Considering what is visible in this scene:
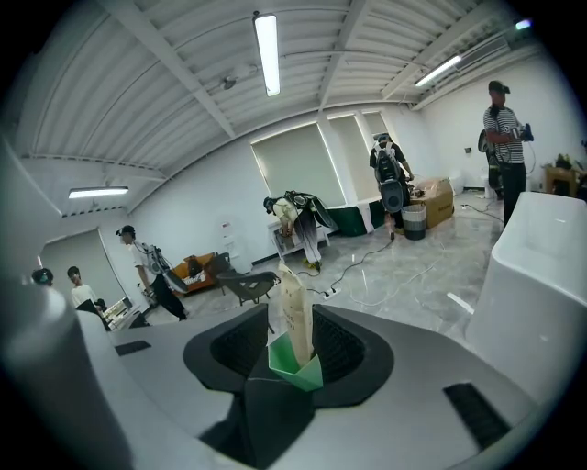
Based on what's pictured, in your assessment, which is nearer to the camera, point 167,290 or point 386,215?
point 167,290

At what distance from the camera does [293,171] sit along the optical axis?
282.8 cm

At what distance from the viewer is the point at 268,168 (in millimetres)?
2774

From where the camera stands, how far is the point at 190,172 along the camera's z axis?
255.2cm

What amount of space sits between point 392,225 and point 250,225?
112.06 inches

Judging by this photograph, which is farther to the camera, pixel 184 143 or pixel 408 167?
pixel 184 143

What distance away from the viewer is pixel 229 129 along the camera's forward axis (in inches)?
80.61

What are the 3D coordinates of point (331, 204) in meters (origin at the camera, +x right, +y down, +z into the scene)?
(0.910, -0.742, 3.039)

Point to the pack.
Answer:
(293, 307)

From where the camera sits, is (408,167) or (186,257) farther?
(186,257)

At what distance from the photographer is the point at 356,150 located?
2738 mm

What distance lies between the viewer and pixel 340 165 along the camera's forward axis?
2.786 m

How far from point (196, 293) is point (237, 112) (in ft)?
12.222

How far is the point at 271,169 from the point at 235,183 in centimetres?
83.2

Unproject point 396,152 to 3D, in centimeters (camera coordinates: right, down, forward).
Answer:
(149.3, -119.4, 151.5)

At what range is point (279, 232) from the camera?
2.643 m

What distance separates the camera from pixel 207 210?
2772 mm

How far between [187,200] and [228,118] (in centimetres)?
194.6
